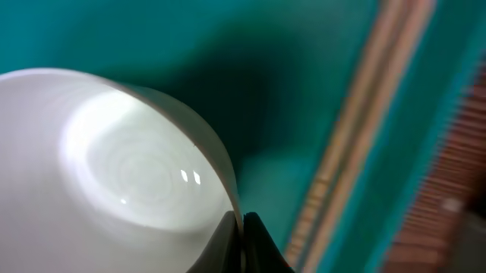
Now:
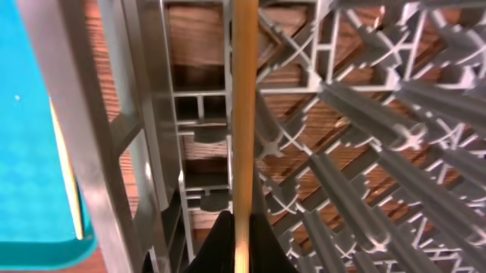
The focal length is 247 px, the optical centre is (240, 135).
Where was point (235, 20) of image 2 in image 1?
moved
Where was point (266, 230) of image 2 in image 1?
on the gripper
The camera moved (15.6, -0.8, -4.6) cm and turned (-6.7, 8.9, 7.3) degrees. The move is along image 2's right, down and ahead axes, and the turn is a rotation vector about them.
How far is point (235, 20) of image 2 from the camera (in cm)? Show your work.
Match in image 1: it moved, so can't triangulate
Depth by eye ≈ 6.9 cm
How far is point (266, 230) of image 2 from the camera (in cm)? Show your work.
Match in image 1: it moves with the camera, so can't triangulate
Depth by eye ≈ 7.6 cm
